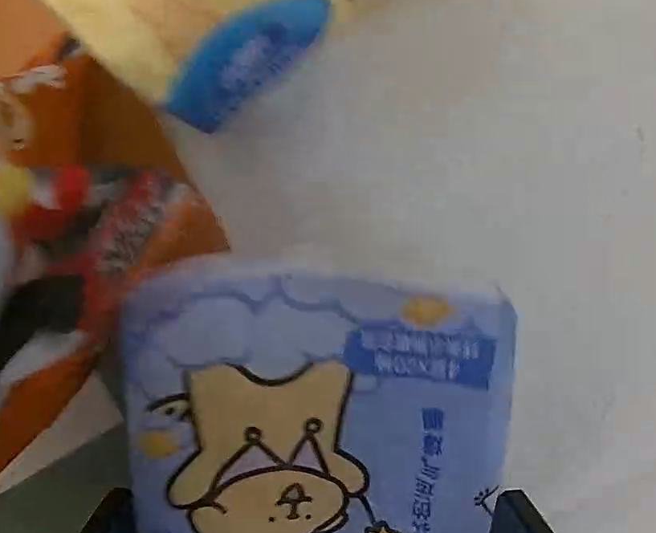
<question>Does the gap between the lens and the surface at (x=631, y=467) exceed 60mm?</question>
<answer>yes</answer>
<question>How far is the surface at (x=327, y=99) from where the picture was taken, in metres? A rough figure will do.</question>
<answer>0.13m</answer>
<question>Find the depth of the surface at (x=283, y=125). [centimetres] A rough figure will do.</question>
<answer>13cm</answer>
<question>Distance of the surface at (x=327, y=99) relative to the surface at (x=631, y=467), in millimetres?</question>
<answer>143mm</answer>
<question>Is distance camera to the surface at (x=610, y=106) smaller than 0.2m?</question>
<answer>yes</answer>
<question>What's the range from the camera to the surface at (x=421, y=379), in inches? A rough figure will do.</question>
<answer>4in</answer>
